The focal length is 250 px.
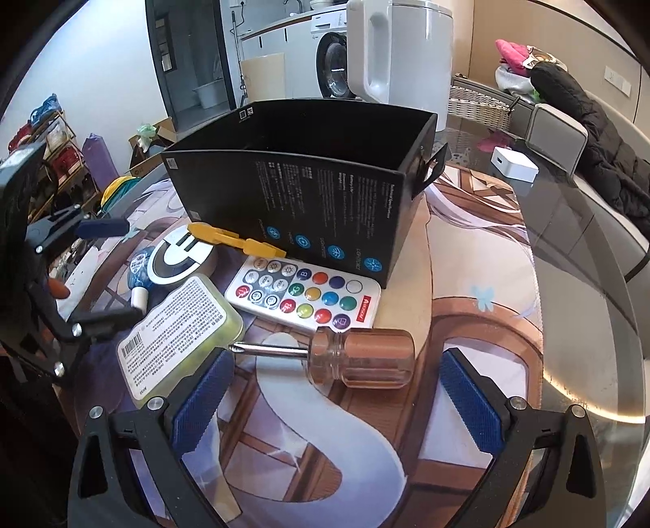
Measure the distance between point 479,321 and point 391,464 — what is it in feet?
0.299

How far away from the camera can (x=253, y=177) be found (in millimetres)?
118

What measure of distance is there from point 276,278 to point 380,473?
117mm

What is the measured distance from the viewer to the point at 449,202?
193mm

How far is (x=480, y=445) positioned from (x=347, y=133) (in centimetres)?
22.7

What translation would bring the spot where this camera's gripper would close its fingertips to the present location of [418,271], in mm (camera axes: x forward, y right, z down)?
(20, 49, -43)

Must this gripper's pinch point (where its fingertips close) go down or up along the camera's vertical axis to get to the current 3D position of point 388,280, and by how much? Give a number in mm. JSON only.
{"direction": "up", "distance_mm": 37}

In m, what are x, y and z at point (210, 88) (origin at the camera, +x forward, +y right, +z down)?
(2.246, -1.693, -2.572)

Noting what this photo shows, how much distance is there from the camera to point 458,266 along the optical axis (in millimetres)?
151

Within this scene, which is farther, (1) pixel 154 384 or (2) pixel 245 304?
(2) pixel 245 304

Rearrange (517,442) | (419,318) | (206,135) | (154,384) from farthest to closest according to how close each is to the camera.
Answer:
(206,135) > (419,318) > (154,384) > (517,442)

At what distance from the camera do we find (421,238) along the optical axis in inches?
6.54

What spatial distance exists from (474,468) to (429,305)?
9.4 cm

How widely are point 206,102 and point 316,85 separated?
7.505 feet

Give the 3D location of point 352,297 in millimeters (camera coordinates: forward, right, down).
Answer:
(132, 8, 9)

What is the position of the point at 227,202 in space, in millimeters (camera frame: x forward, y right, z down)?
(143, -70, -51)

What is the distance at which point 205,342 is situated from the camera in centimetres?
10.7

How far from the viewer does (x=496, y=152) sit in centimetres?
24.3

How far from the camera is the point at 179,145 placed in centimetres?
14.4

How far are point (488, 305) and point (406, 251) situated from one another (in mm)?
64

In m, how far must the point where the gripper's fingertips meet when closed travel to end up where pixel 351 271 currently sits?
0.045

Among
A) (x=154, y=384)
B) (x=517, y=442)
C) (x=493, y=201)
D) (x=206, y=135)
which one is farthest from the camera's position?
(x=493, y=201)

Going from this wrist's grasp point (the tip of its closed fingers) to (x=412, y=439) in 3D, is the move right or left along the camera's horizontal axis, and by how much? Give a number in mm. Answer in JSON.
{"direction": "right", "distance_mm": 33}

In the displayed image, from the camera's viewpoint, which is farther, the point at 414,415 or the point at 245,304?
the point at 245,304

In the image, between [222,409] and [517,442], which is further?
[222,409]

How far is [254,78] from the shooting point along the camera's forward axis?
315mm

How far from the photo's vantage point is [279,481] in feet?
0.270
